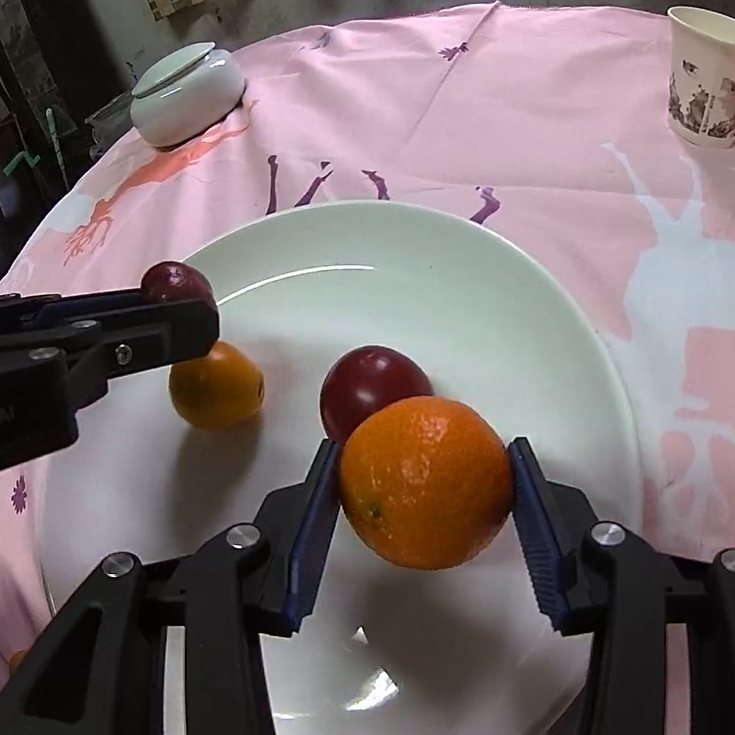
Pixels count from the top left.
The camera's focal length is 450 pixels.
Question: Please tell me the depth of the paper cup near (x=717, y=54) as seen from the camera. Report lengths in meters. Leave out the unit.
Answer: 0.177

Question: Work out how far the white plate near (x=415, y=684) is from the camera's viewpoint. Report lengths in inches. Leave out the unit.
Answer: 4.4

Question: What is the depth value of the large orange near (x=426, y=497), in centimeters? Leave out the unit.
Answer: 9.3

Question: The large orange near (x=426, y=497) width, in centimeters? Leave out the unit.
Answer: 4.1

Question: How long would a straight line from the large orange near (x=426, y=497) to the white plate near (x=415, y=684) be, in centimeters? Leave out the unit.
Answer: 7.9

